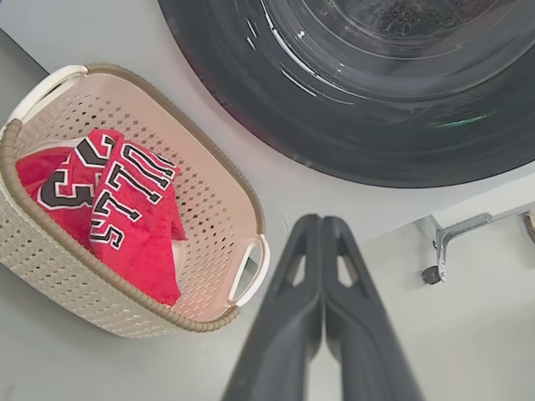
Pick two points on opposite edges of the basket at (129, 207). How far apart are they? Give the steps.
Actual span ≈ 23.9 cm
Edge pixels: (53, 300), (196, 127)
Apparent span = √((196 − 53)² + (300 − 127)²) = 224 px
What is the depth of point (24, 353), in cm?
41.7
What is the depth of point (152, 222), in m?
0.474
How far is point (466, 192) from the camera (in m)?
0.529
